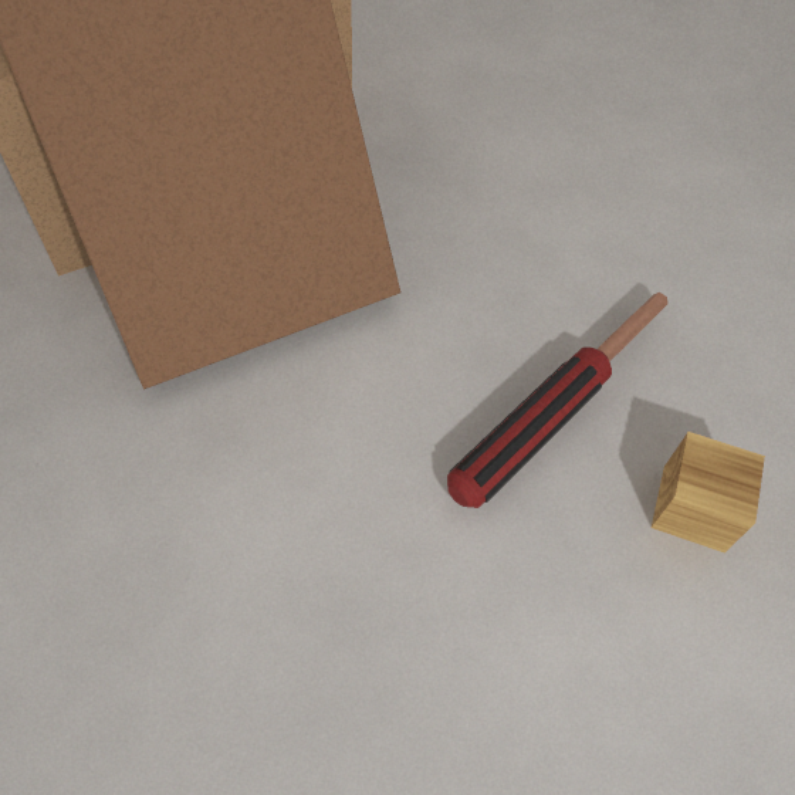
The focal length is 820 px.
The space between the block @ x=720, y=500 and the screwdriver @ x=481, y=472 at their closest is 3.2 cm.
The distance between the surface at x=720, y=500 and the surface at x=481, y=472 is 7.1 cm.
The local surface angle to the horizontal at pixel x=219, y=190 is 56 deg.
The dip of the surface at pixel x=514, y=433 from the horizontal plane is 7 deg.
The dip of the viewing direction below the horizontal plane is 58 deg.
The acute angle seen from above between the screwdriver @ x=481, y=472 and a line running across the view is 46 deg.
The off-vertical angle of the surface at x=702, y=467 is 90 deg.
